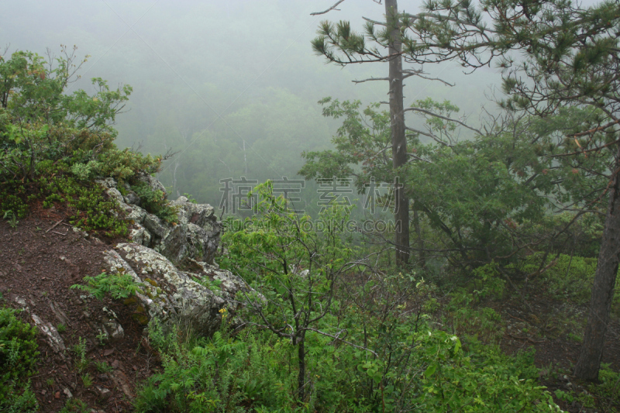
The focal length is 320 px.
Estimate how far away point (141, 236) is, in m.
4.320
